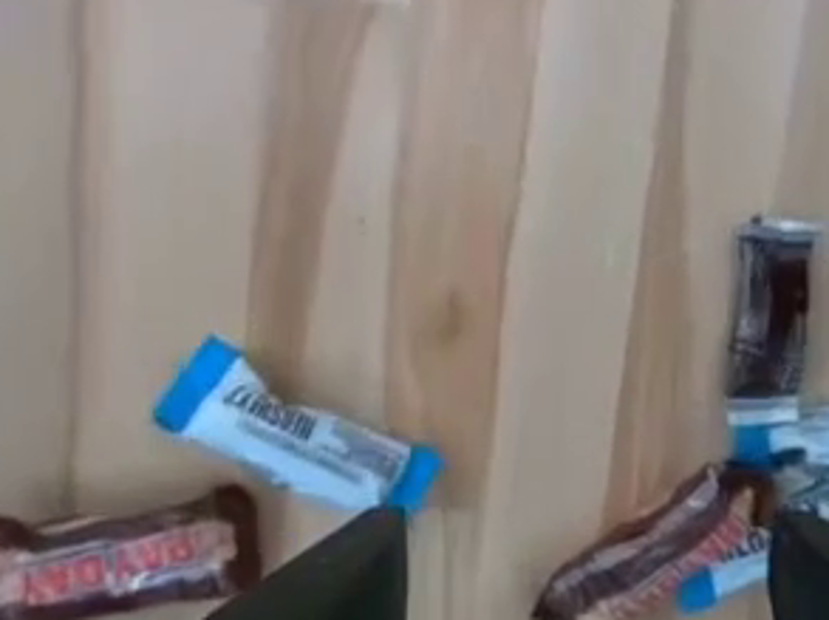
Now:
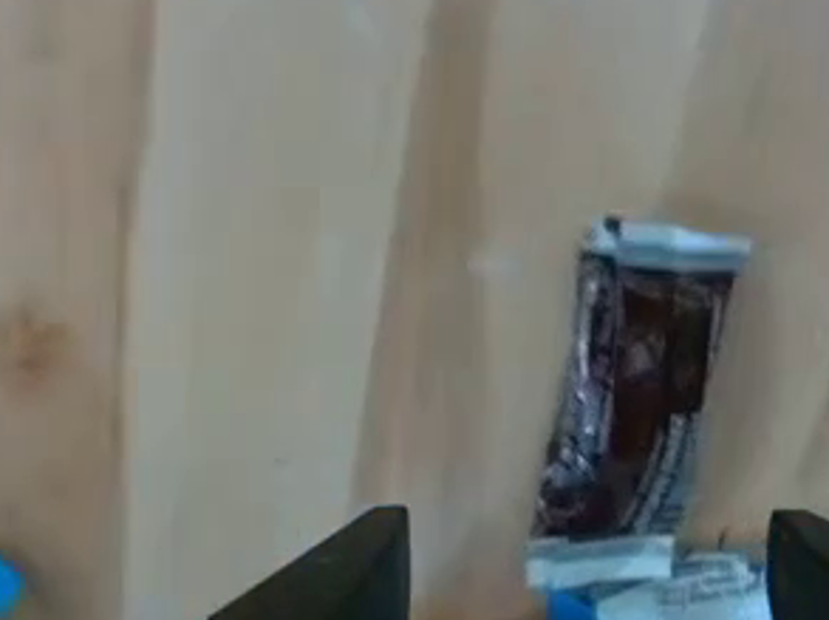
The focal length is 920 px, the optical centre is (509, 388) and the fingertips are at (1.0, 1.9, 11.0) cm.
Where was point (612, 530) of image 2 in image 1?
[768, 390]
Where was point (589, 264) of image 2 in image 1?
[746, 243]
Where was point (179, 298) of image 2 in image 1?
[532, 286]
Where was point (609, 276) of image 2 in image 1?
[757, 243]
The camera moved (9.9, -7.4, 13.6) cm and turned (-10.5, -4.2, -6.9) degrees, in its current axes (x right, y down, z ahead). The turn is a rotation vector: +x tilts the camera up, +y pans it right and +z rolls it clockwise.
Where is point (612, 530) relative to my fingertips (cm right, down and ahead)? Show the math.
Match in image 1: (768, 390)
Lens distortion: small
Corrected for the turn = (768, 390) rotated by (10.5, 4.2, 6.9) degrees = (855, 255)
Disparity in y = 255 - 530 = -275 px
Pixels from centre = 255 - 388 = -133 px
Depth = (focal length * move down - pixels from centre * move ahead) / disparity = (920 * (-7.4) - (-133) * 13.6) / (-275) = (-6808 - (-1808.8)) / (-275) = -4999.2 / (-275) = 18.2 cm
Right of the camera = (x - centre x) * depth / focal length = (612 - 509) * 18.2 / 920 = 2.0 cm
Down from the camera = (y - centre y) * depth / focal length = (530 - 388) * 18.2 / 920 = 2.8 cm
From the fingertips = (right, down, depth) - fingertips = (2.0, 2.8, 18.2) - (1.0, 1.9, 11.0) = (1.0, 0.9, 7.2) cm
Would the fingertips close on that exact spot? no
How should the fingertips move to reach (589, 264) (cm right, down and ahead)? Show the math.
Match in image 1: (746, 243)
Lens distortion: small
Corrected for the turn = (746, 243) rotated by (10.5, 4.2, 6.9) degrees = (860, 94)
Disparity in x = 860 - 589 = 271 px
Pixels from centre = 860 - 509 = 351 px
Depth = (focal length * move right - pixels from centre * move ahead) / disparity = (920 * 9.9 - 351 * 13.6) / 271 = (9108 - 4773.6) / 271 = 4334.4 / 271 = 16.0 cm
Right of the camera = (x - centre x) * depth / focal length = (589 - 509) * 16.0 / 920 = 1.4 cm
Down from the camera = (y - centre y) * depth / focal length = (264 - 388) * 16.0 / 920 = -2.2 cm
From the fingertips = (right, down, depth) - fingertips = (1.4, -2.2, 16.0) - (1.0, 1.9, 11.0) = (0.4, -4.1, 5.0) cm
Would the fingertips close on that exact spot? no
